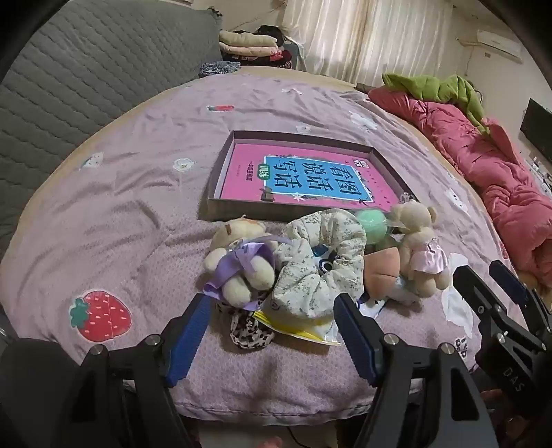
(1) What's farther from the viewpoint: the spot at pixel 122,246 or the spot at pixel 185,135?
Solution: The spot at pixel 185,135, it's more distant.
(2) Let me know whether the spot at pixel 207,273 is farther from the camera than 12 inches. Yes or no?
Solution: No.
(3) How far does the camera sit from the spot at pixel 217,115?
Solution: 17.9 inches from the camera.
